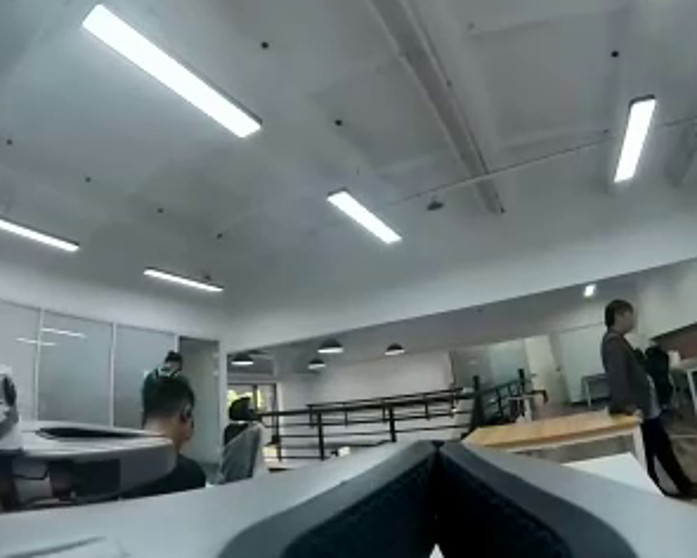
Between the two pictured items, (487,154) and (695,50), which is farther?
(487,154)

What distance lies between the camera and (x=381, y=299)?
469.2 cm

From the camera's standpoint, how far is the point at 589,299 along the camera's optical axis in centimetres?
445.0

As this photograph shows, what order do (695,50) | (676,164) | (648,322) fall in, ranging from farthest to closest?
(648,322) > (676,164) > (695,50)

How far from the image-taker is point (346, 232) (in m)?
5.095

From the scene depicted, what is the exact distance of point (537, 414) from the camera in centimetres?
460.3

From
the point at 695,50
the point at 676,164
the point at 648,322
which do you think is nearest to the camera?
the point at 695,50

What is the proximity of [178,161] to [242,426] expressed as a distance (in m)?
2.559

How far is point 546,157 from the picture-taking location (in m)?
2.492

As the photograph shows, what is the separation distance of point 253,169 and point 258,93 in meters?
1.031

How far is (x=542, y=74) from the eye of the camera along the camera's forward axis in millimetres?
2170

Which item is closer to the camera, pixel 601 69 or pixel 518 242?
pixel 601 69

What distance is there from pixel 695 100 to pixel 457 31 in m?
2.235

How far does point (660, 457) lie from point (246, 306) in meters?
5.742

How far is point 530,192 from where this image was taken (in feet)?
12.091

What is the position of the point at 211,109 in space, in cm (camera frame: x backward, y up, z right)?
(-197.6, 94.9, -82.2)

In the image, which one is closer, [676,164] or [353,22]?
[353,22]

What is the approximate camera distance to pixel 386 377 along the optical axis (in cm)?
538.5

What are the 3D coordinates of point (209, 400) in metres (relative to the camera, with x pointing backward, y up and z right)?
(-5.422, -1.827, -2.185)

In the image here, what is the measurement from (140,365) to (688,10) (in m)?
6.738

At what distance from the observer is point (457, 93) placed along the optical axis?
247.9 cm

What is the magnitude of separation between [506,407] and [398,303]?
2291 mm

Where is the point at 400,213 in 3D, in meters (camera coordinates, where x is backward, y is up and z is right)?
(-4.359, 0.812, 0.625)
